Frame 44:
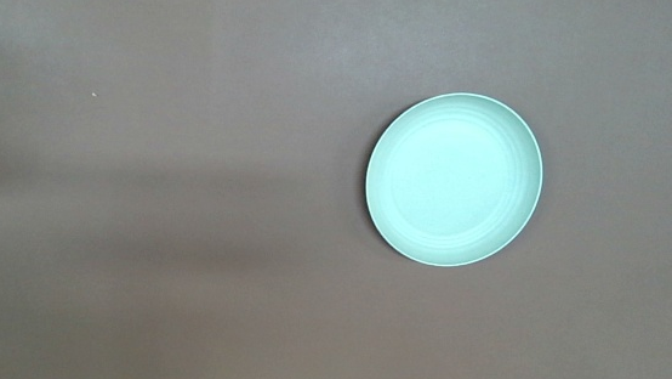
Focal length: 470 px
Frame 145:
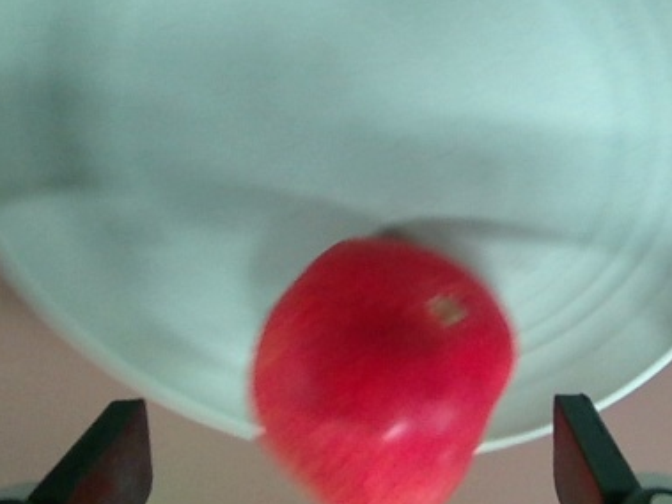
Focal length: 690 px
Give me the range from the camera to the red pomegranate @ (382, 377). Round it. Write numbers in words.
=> Six inches.
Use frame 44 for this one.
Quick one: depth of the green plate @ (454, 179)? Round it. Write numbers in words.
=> Twenty-four inches.
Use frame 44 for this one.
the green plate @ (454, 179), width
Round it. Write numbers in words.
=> Nine inches.
